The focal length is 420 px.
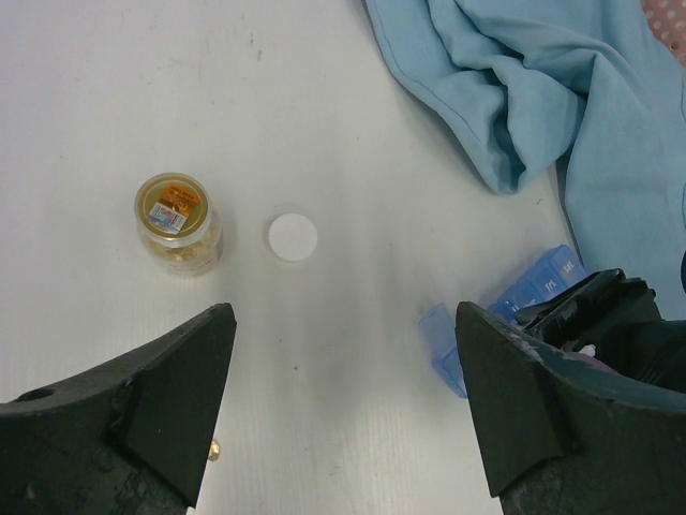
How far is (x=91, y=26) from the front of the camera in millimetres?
332

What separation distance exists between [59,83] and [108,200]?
101 mm

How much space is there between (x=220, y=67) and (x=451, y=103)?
0.20 metres

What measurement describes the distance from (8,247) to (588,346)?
0.37 m

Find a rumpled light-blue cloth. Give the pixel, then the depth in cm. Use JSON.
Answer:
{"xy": [536, 87], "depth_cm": 37.4}

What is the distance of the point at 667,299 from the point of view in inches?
15.19

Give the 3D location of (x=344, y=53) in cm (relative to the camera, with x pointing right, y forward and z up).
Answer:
(-0.5, 38.8, 19.0)

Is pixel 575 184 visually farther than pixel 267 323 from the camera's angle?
Yes

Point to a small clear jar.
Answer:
(176, 219)

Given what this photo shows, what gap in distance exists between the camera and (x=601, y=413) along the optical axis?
63 millimetres

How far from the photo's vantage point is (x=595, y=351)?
208mm

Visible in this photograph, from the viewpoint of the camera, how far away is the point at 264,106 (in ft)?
1.17

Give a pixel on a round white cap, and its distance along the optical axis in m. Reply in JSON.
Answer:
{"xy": [292, 238], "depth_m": 0.336}

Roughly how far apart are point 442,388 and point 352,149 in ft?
0.71

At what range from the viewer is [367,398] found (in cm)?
32.6

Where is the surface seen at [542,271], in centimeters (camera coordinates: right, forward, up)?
(17.1, 36.9, -1.4)

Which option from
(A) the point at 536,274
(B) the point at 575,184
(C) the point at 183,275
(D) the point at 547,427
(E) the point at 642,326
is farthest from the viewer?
(B) the point at 575,184

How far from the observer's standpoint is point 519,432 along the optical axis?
0.09 metres

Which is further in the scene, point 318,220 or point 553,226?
point 553,226

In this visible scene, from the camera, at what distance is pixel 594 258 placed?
1.293 feet
